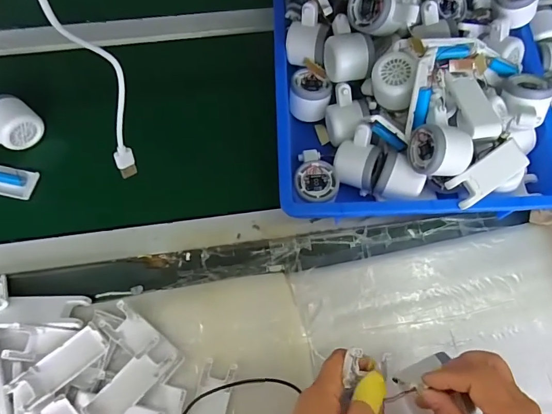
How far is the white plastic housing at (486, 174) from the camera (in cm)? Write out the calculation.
Endpoints: (458, 206), (528, 158)
Physical size ≈ 10.3 cm
Size in pixels = √((528 - 458)² + (206 - 158)²) = 85 px
Focal length ≈ 410 px
Distance from the camera = focal length · physical size / size in pixels = 410 · 10.3 / 85 = 49.7 cm
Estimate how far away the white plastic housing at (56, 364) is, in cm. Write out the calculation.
Endpoints: (13, 403), (102, 336)
Physical size ≈ 12.5 cm
Size in pixels = √((102 - 13)² + (403 - 336)²) = 111 px
Distance from the camera = focal length · physical size / size in pixels = 410 · 12.5 / 111 = 46.2 cm
